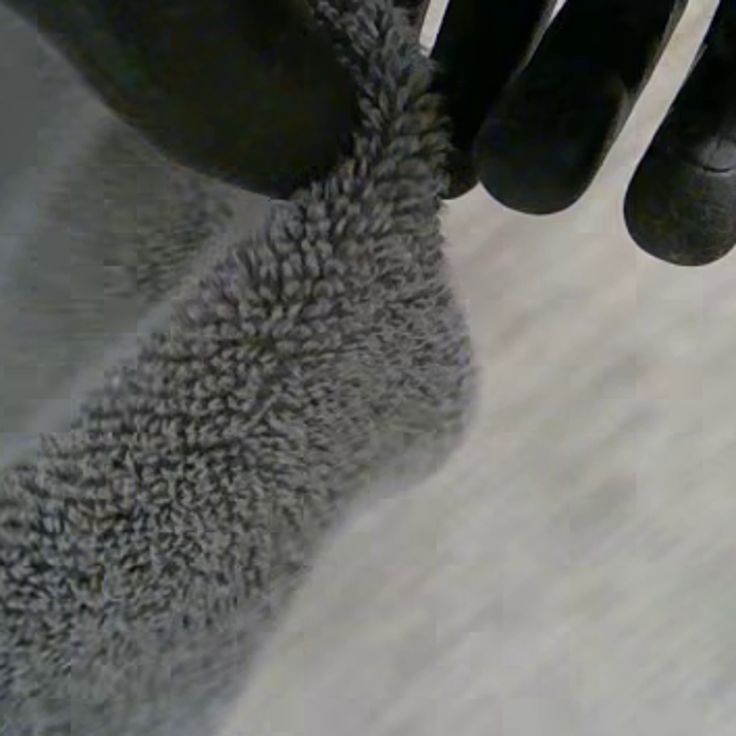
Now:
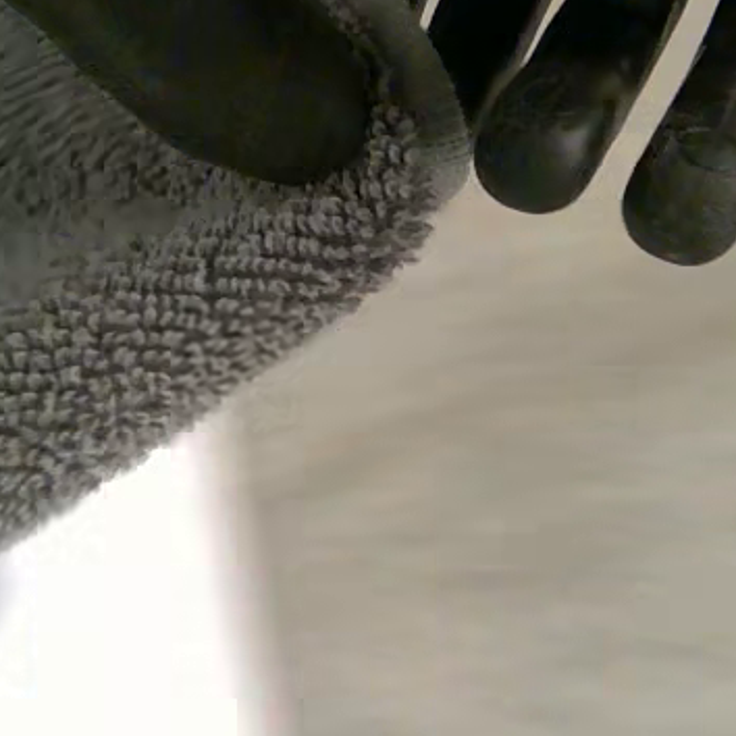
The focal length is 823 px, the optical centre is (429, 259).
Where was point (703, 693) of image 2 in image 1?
[511, 649]
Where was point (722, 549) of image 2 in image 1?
[482, 512]
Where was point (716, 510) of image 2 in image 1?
[465, 479]
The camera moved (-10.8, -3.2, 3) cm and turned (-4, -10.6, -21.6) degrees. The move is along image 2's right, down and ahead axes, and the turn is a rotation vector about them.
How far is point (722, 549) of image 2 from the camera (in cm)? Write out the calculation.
Match in image 1: (482, 512)
Lens distortion: small
With the camera's turn undone = (482, 512) rotated by (4, 10.6, 21.6) degrees = (545, 486)
Disparity in x = 545 - 722 = -177 px
Pixels from centre = 545 - 429 = 116 px
Depth = (focal length · move right - pixels from centre · move ahead) / disparity = (823 · (-10.8) - 116 · 3) / (-177) = (-8888.4 - 348) / (-177) = -9236.4 / (-177) = 52.2 cm
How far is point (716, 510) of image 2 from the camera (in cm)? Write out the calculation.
Match in image 1: (465, 479)
Lens distortion: small
With the camera's turn undone = (465, 479) rotated by (4, 10.6, 21.6) degrees = (541, 449)
Disparity in x = 541 - 716 = -175 px
Pixels from centre = 541 - 429 = 112 px
Depth = (focal length · move right - pixels from centre · move ahead) / disparity = (823 · (-10.8) - 112 · 3) / (-175) = (-8888.4 - 336) / (-175) = -9224.4 / (-175) = 52.7 cm
